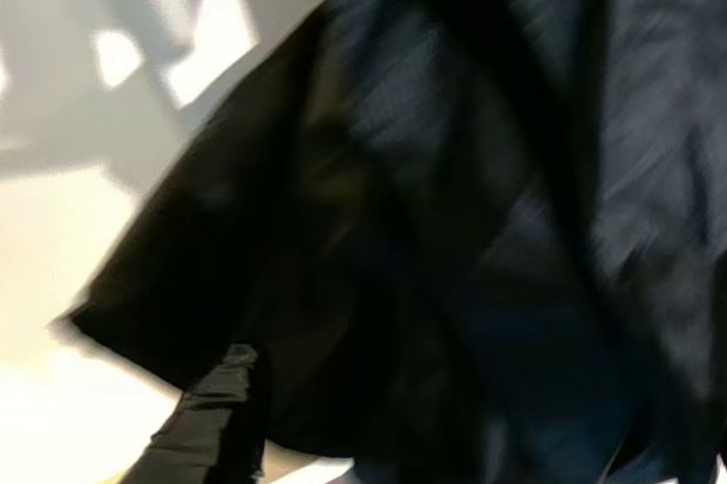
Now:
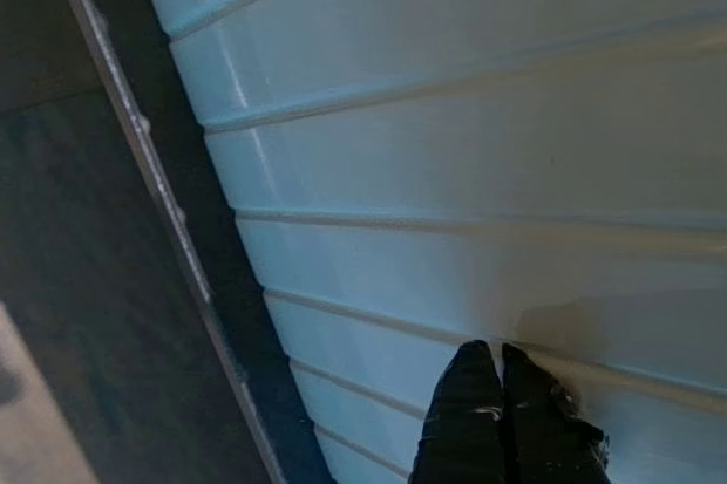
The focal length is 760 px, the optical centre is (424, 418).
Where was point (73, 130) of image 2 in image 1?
out of view
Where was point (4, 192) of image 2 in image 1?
out of view
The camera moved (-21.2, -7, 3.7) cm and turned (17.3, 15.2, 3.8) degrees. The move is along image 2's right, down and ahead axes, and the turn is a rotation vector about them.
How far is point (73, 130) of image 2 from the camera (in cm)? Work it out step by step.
In image 1: out of view, so can't triangulate
Depth: about 40.4 cm
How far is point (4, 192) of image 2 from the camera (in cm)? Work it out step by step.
In image 1: out of view, so can't triangulate
Depth: about 39.3 cm
